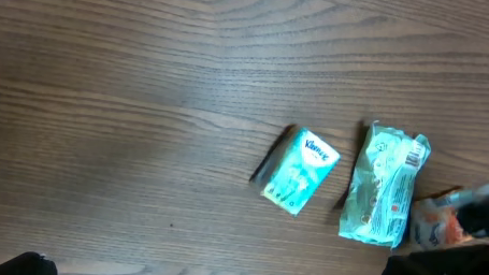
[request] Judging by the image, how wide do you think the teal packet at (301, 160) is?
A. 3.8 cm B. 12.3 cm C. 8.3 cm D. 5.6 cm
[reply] D
